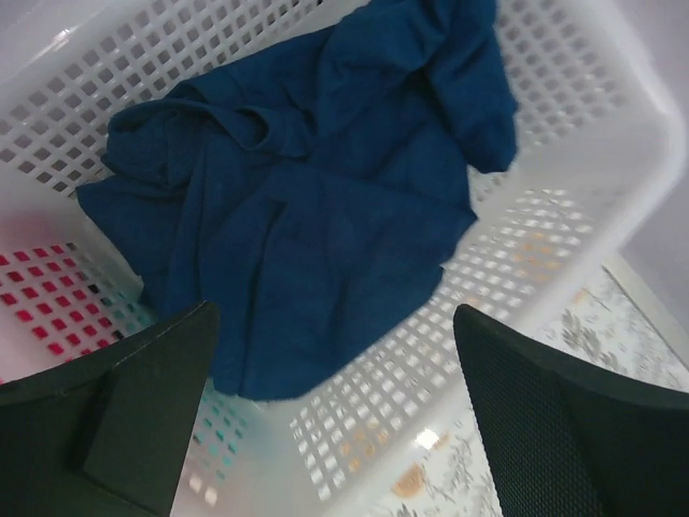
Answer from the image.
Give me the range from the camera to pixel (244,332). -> Roughly 241 millimeters.
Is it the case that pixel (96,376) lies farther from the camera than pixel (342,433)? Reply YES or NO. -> NO
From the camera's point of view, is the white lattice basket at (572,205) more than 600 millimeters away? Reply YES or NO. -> NO
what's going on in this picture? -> a crumpled dark blue cloth is lying in a white plastic basket full of holes, with two dark gripper fingers reaching in from the bottom of the view.
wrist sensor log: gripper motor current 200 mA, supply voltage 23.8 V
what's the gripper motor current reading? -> it's 200 mA.
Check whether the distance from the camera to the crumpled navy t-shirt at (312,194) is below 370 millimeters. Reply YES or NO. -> YES
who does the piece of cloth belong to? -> i can't tell who owns it from a photo.
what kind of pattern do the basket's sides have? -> they're covered in a grid of small, squarish holes.
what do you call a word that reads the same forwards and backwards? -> it's called a palindrome.
